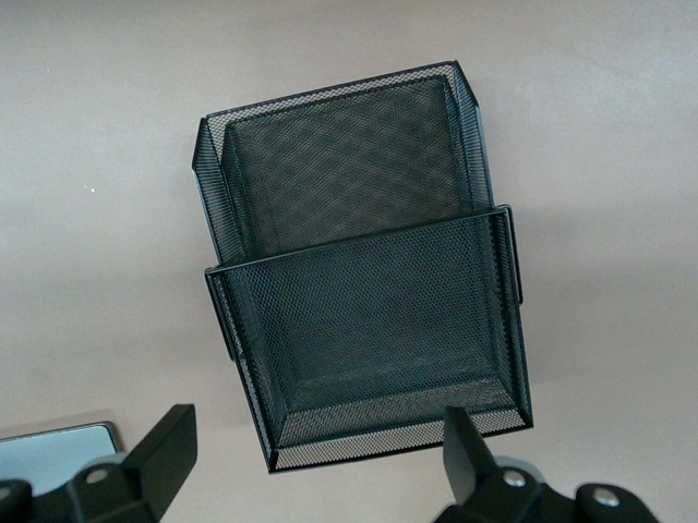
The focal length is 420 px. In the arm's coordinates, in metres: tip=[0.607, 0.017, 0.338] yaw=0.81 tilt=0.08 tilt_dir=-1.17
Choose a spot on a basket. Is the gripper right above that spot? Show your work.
Basket: pixel (366, 272)
Spot straight below the gripper: (348, 260)
Gap right in the image ≈ 0.022 m
Gap up in the image ≈ -0.014 m
Image right, in the arm's axes = (cos(yaw), sin(yaw)) = (cos(0.81), sin(0.81)) = (0.689, 0.724)
Image up, in the arm's axes = (-sin(yaw), cos(yaw)) = (-0.724, 0.689)
Move = gap right × image right + gap up × image up = 0.022 × (0.689, 0.724) + (-0.014) × (-0.724, 0.689) = (0.025, 0.006) m
Target = tip + move = (0.607, 0.017) + (0.025, 0.006) = (0.632, 0.023) m
Distance to move = √(0.025² + 0.006²) = 0.026 m
Lined up (within 0.02 m)? 0.026 ≥ 0.02, so no
